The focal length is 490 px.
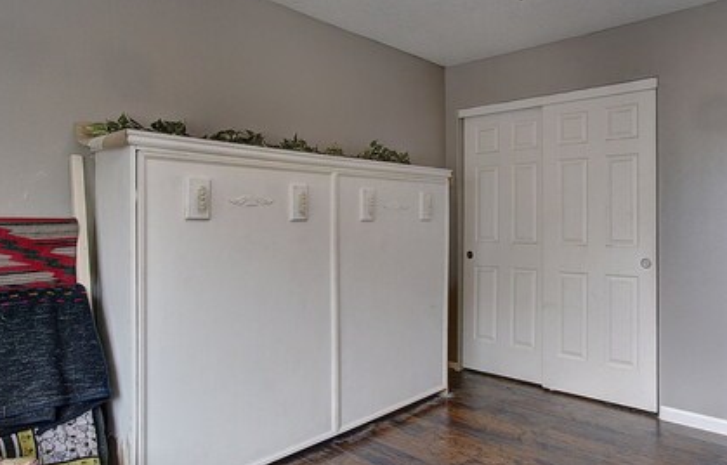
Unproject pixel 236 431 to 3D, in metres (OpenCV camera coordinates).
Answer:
(-0.54, 0.88, 2.29)

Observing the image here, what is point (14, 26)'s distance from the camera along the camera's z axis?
2082 mm

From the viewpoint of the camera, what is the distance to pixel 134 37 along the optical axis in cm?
237

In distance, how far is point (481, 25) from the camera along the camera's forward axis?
303 centimetres

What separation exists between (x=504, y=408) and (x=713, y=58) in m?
2.43

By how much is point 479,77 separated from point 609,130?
116 centimetres

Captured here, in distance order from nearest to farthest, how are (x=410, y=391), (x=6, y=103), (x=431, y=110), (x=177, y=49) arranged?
(x=6, y=103) < (x=177, y=49) < (x=410, y=391) < (x=431, y=110)

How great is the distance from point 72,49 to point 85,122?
305 mm

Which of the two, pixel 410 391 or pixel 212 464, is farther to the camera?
pixel 410 391

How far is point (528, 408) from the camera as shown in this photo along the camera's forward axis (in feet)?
9.89

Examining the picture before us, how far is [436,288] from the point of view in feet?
10.5

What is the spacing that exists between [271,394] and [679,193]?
252 cm

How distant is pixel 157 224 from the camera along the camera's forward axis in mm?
2035

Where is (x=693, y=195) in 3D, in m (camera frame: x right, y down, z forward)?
(1.93, -0.22, 2.62)

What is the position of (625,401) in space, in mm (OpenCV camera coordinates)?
(1662, 1070, 2922)

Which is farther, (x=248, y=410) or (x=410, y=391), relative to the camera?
(x=410, y=391)

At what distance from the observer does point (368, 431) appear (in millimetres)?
2816

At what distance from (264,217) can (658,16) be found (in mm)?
2582

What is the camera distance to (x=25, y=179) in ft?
6.95

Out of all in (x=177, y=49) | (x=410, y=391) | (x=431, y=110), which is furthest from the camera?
(x=431, y=110)

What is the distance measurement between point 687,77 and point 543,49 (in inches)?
39.3

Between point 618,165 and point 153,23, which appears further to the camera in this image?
point 618,165

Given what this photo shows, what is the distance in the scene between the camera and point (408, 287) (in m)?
3.03
